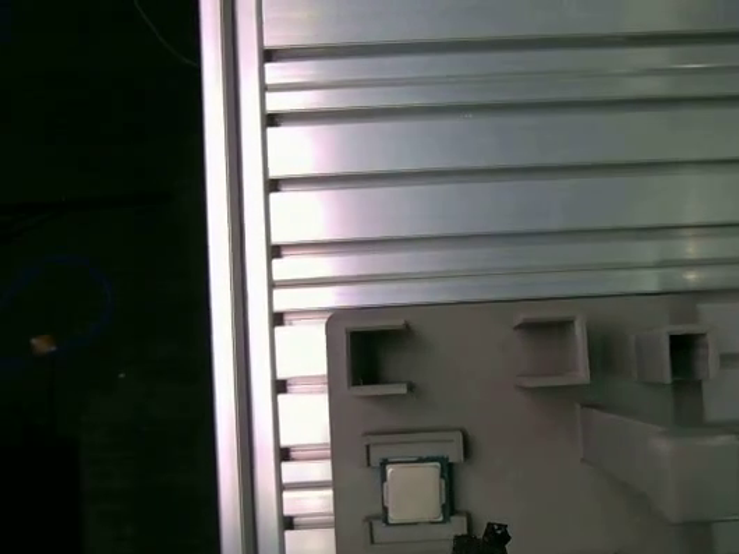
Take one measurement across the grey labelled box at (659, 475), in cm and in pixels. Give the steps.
Actual size ≈ 2.8 cm
Opposite edges: (653, 508), (668, 429)
Size in the image = sqrt((668 - 653)^2 + (508 - 429)^2) = 80 px
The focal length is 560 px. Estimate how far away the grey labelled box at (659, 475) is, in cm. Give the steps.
Depth = focal length * actual size / size in the image = 560 * 2.8 / 80 = 19.6 cm
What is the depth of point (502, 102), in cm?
33.4
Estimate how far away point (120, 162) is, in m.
1.181
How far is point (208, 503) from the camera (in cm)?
116.1
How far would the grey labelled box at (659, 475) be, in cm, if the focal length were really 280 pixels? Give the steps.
Depth = focal length * actual size / size in the image = 280 * 2.8 / 80 = 9.8 cm
